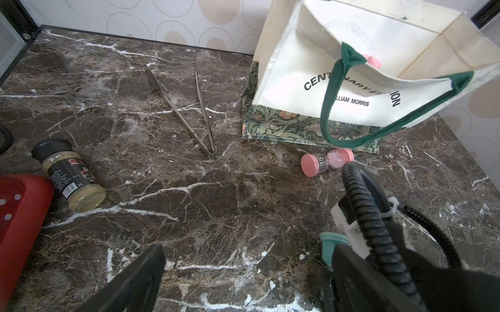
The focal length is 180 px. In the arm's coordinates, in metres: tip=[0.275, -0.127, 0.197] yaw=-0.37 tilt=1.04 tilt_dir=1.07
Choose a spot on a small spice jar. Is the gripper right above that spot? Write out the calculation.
Small spice jar: at (79, 186)
Going straight down, the gripper lands at: (219, 264)
Error right in the image ≈ -0.193 m
Error up in the image ≈ 0.081 m
Image right, in the arm's axes = (cos(yaw), sin(yaw)) = (cos(-0.37), sin(-0.37)) = (0.932, -0.362)
Image up, in the arm's axes = (-sin(yaw), cos(yaw)) = (0.362, 0.932)
Move = error right * image right + error up * image up = -0.193 * (0.932, -0.362) + 0.081 * (0.362, 0.932) = (-0.151, 0.145) m
Goal = tip + move = (0.275, -0.127) + (-0.151, 0.145) = (0.124, 0.018) m
Length of the move = sqrt((-0.151)^2 + 0.145^2) = 0.209 m
Lined up (within 0.02 m)? 0.209 >= 0.02, so no
